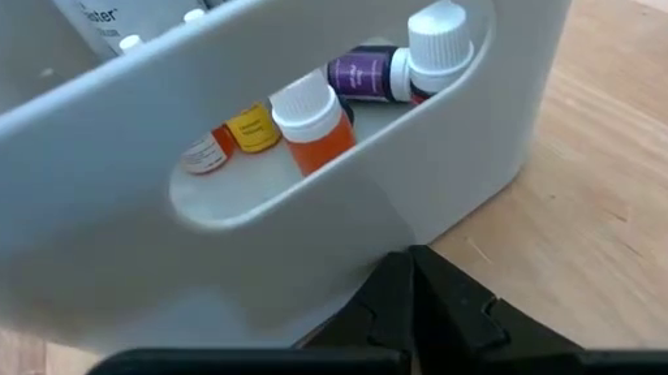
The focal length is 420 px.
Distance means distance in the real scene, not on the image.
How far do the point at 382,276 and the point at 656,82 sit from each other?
11.2cm

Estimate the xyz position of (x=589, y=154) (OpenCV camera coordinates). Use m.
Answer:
(0.074, -0.010, 0.116)

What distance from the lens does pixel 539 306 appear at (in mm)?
93

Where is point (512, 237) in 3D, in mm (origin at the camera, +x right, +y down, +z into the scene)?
(46, 13, 106)

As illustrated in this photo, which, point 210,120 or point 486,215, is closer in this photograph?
point 210,120

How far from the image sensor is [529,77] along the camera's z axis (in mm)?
90

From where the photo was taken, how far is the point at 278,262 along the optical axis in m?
0.09

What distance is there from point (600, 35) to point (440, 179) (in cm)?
10.0

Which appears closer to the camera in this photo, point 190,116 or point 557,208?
point 190,116

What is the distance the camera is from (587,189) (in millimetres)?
110

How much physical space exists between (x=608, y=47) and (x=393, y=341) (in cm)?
13.7

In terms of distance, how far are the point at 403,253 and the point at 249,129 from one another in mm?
81

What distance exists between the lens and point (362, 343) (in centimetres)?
6.0

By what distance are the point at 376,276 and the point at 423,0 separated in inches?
2.04

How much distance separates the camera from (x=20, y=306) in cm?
6.3

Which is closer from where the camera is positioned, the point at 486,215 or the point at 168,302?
the point at 168,302

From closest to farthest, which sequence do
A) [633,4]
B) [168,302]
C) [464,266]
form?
[168,302]
[464,266]
[633,4]

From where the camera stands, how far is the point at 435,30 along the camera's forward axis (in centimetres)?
10.3

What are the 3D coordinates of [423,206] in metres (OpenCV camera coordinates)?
(0.022, 0.005, 0.101)

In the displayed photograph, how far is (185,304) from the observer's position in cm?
8.2

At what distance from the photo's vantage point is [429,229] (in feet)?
0.36

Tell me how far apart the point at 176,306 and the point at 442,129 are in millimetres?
62

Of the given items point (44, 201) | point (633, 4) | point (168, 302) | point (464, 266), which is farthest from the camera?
point (633, 4)
